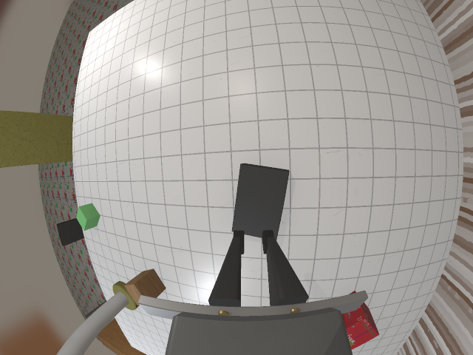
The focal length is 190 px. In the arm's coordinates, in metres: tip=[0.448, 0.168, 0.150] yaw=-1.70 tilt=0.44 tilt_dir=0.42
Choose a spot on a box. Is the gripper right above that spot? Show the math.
Box: pixel (259, 199)
Spot straight below the gripper: (267, 201)
Gap right in the picture ≈ -0.010 m
Gap up in the picture ≈ 0.002 m
Picture right, in the arm's axes = (cos(yaw), sin(yaw)) = (cos(-1.70), sin(-1.70)) = (-0.129, -0.992)
Picture up, in the arm's axes = (-sin(yaw), cos(yaw)) = (0.992, -0.129)
Move = gap right × picture right + gap up × picture up = -0.010 × (-0.129, -0.992) + 0.002 × (0.992, -0.129) = (0.003, 0.010) m
New position = tip + move = (0.448, 0.168) + (0.003, 0.010) = (0.451, 0.178) m
Distance to move = √(0.003² + 0.010²) = 0.010 m
Lined up (within 0.02 m)? 0.010 < 0.02, so yes
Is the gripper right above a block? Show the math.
Block: pixel (145, 285)
Spot straight below the gripper: (267, 201)
Gap right in the picture ≈ -0.222 m
Gap up in the picture ≈ -0.190 m
Picture right, in the arm's axes = (cos(yaw), sin(yaw)) = (cos(-1.70), sin(-1.70)) = (-0.129, -0.992)
Picture up, in the arm's axes = (-sin(yaw), cos(yaw)) = (0.992, -0.129)
Move = gap right × picture right + gap up × picture up = -0.222 × (-0.129, -0.992) + (-0.190) × (0.992, -0.129) = (-0.160, 0.245) m
New position = tip + move = (0.448, 0.168) + (-0.160, 0.245) = (0.288, 0.413) m
Distance to move = √((-0.160)² + 0.245²) = 0.293 m
Lined up (within 0.02 m)? 0.293 ≥ 0.02, so no
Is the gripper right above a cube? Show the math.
Cube: pixel (88, 216)
Spot straight below the gripper: (267, 201)
Gap right in the picture ≈ -0.404 m
Gap up in the picture ≈ -0.075 m
Picture right, in the arm's axes = (cos(yaw), sin(yaw)) = (cos(-1.70), sin(-1.70)) = (-0.129, -0.992)
Picture up, in the arm's axes = (-sin(yaw), cos(yaw)) = (0.992, -0.129)
Move = gap right × picture right + gap up × picture up = -0.404 × (-0.129, -0.992) + (-0.075) × (0.992, -0.129) = (-0.022, 0.410) m
New position = tip + move = (0.448, 0.168) + (-0.022, 0.410) = (0.426, 0.578) m
Distance to move = √((-0.022)² + 0.410²) = 0.411 m
Lined up (within 0.02 m)? 0.411 ≥ 0.02, so no
